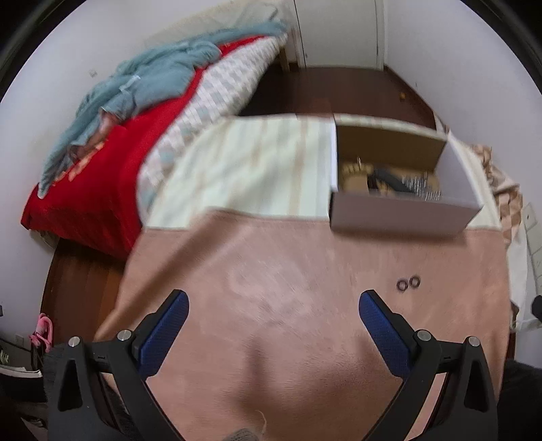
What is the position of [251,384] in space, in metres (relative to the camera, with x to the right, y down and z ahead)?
(-0.021, 0.156, 0.168)

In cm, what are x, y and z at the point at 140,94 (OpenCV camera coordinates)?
(-42.9, -43.8, 46.5)

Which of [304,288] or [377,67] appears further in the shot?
[377,67]

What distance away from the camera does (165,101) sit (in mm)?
469

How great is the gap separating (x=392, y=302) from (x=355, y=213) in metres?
0.104

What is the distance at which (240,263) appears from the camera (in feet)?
0.777

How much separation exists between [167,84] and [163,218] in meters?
0.476

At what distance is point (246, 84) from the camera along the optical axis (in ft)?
1.871

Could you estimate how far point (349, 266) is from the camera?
0.213 m

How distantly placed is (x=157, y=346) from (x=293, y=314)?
15.3 cm

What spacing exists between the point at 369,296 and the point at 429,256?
166 millimetres

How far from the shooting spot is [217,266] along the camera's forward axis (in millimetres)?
239

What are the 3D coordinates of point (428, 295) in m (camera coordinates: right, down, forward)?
(0.174, 0.073, 0.175)

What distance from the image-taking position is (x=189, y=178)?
325 mm

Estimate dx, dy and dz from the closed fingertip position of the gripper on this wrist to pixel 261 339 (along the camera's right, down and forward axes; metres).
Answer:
(-0.012, 0.076, 0.061)

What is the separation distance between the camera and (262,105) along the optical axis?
129.6cm

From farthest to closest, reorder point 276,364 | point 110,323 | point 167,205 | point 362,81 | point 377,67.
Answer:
point 377,67
point 362,81
point 167,205
point 110,323
point 276,364

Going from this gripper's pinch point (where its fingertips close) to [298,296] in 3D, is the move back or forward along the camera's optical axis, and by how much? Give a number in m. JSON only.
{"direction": "forward", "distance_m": 0.078}

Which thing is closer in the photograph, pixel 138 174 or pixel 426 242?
pixel 426 242

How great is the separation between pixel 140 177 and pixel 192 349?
304 millimetres

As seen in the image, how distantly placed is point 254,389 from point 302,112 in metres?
1.374

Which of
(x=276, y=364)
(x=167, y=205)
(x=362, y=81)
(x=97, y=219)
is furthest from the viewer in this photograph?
(x=362, y=81)

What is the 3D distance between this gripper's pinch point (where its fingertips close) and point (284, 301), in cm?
8.8

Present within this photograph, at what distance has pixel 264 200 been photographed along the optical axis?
27.0cm

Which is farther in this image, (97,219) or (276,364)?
(97,219)

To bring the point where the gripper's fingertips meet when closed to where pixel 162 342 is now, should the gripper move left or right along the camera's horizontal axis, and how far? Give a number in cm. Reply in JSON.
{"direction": "left", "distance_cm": 4.9}

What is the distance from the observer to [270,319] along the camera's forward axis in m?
0.201
